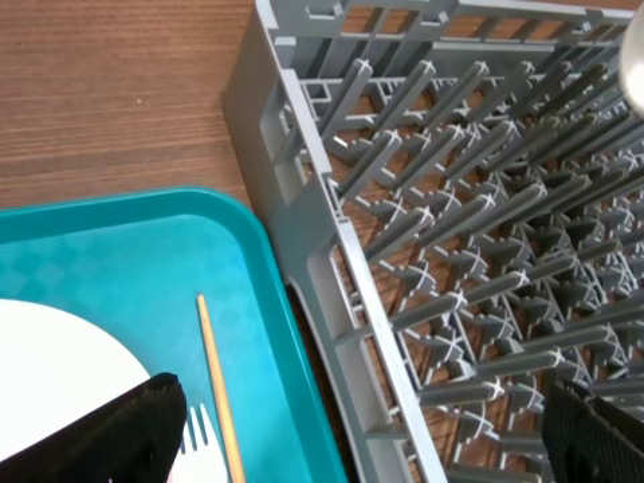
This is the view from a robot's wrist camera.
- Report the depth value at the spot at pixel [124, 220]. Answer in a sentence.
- The camera is separated from the spot at pixel [124, 220] by 28.4 centimeters.
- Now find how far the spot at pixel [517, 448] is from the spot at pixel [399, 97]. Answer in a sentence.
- The straight-line distance between the spot at pixel [399, 97] and the spot at pixel [517, 448] is 26.6 centimeters.
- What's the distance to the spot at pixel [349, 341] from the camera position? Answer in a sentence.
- Judging by eye, the spot at pixel [349, 341] is 23.9 centimeters from the camera.
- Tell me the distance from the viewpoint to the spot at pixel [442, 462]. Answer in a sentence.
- The scene depth at the spot at pixel [442, 462] is 28.8 centimeters.
